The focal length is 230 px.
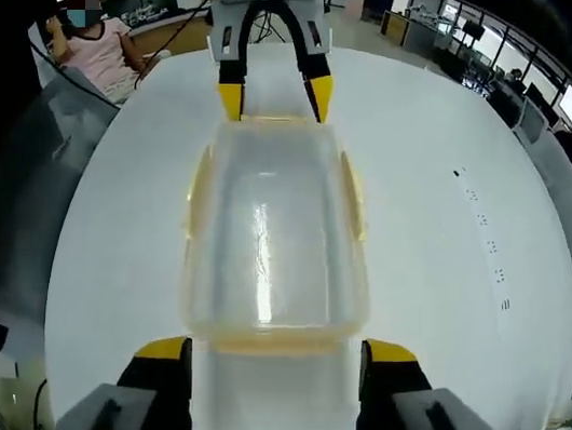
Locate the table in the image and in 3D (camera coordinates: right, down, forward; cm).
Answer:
(445, 236), at (19.3, 2.1, 22.6)

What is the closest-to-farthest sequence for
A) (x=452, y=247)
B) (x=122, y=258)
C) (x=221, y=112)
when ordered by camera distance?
(x=122, y=258), (x=452, y=247), (x=221, y=112)

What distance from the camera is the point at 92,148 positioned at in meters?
0.285

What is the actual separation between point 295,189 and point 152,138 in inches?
8.92

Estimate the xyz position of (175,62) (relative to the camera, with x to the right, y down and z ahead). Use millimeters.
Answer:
(-285, -417, 454)

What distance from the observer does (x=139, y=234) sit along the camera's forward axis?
0.204 meters

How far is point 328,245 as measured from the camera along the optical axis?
210 mm

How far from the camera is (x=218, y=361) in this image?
0.152 metres

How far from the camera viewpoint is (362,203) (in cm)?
23.8

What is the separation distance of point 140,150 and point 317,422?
1.253 ft

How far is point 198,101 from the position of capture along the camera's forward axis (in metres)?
0.332

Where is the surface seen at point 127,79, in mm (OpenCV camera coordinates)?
(-698, -638, 708)

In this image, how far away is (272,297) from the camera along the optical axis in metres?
0.183

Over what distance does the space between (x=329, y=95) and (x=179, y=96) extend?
30.0 centimetres

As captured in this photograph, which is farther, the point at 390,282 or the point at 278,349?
the point at 390,282

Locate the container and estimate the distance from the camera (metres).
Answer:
(273, 230), 0.213 metres

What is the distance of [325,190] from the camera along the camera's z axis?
0.240m

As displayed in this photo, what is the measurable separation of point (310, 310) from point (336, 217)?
0.310 feet

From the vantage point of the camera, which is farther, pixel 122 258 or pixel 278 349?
pixel 122 258
